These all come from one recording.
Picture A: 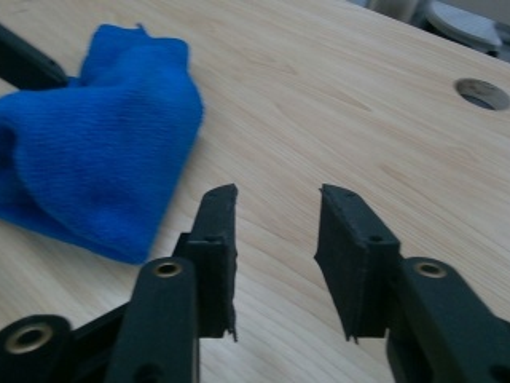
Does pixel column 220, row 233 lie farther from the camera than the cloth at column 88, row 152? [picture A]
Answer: Nope
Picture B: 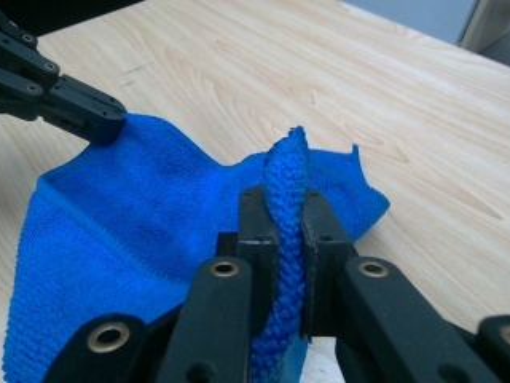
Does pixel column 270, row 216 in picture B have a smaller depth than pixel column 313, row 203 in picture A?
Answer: Yep
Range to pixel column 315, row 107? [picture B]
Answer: About 0.314 m
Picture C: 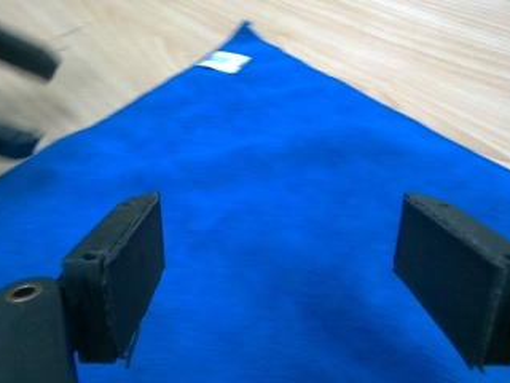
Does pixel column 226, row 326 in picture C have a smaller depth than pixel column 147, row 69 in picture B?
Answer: Yep
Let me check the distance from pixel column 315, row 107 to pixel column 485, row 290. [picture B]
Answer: About 0.190 m
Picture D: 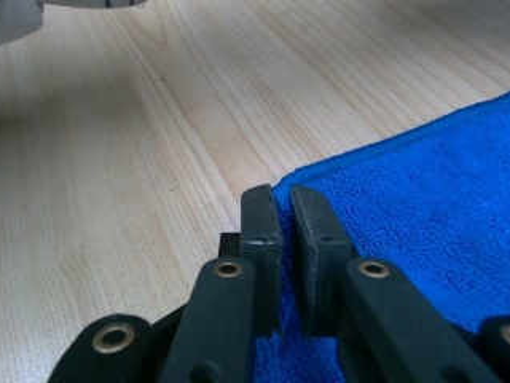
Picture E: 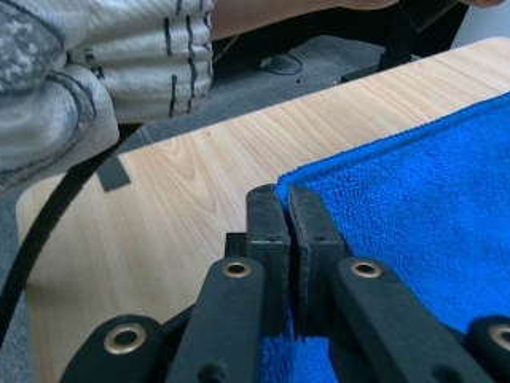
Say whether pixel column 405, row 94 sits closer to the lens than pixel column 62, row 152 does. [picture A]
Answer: Nope
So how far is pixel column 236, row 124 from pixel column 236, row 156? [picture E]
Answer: About 0.046 m
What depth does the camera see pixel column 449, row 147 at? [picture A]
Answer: About 0.256 m
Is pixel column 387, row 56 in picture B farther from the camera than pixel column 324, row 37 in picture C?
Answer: Yep
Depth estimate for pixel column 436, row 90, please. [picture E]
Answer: About 0.368 m
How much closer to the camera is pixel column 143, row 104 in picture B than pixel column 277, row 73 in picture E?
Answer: 1.274 m
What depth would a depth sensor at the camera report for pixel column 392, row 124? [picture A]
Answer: About 0.268 m
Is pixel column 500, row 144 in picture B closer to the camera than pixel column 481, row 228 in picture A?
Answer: Nope
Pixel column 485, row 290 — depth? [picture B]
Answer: About 0.204 m
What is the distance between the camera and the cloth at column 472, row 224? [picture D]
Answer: About 0.101 m
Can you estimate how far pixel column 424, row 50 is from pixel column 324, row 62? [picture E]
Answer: About 0.443 m
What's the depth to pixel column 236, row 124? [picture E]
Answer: About 0.326 m
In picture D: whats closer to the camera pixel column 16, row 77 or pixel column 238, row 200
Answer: Pixel column 238, row 200
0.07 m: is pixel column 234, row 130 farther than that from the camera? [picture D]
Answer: Yep
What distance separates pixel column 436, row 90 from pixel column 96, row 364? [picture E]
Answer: About 0.407 m
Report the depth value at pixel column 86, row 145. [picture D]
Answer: About 0.151 m
